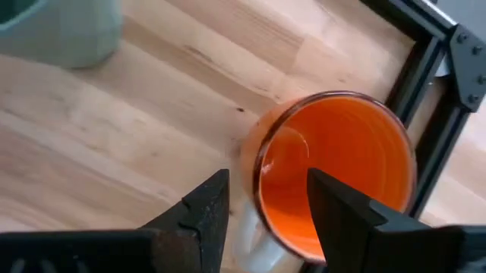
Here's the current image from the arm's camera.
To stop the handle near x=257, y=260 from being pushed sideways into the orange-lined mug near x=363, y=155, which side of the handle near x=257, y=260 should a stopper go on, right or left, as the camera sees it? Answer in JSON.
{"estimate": "right"}
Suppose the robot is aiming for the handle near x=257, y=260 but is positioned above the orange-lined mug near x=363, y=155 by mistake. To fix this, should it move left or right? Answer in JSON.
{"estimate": "left"}
